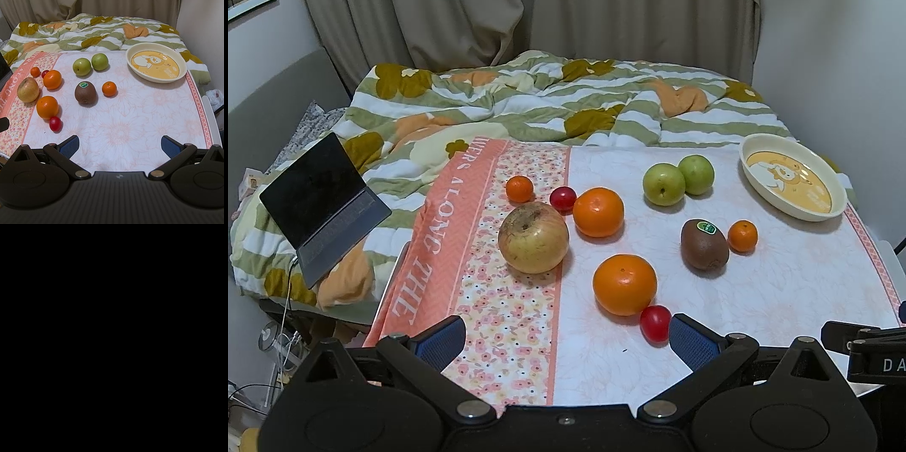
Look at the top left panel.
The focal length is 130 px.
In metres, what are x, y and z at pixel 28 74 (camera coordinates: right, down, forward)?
(-0.321, -0.139, 0.403)

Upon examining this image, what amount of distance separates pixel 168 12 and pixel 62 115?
1.583 metres

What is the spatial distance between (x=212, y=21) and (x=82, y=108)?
103.0 cm

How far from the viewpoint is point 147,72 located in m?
0.367

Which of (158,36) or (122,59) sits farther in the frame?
(158,36)

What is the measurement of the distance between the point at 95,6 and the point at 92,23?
0.375 metres

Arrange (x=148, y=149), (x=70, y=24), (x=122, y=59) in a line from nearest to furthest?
(x=148, y=149), (x=122, y=59), (x=70, y=24)

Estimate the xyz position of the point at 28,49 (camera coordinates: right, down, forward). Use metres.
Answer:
(-0.686, -0.493, 0.790)

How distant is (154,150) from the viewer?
25.5 centimetres

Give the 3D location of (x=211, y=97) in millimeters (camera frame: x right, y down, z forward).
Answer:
(635, -89, 645)

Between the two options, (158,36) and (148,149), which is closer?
(148,149)

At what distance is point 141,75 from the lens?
0.333m

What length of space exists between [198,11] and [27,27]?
154.3cm

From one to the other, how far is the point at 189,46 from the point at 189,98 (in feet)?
3.252

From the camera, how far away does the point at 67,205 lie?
3.7cm

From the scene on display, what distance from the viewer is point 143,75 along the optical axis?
1.070 ft

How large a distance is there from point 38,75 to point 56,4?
123.8cm

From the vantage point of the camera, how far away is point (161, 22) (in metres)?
1.047

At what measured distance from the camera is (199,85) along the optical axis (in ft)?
1.802

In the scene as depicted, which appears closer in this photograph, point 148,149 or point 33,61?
point 148,149

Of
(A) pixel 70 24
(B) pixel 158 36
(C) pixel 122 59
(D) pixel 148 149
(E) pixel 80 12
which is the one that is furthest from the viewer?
(E) pixel 80 12

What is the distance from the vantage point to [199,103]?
11.53 inches

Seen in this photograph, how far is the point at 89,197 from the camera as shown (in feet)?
0.141
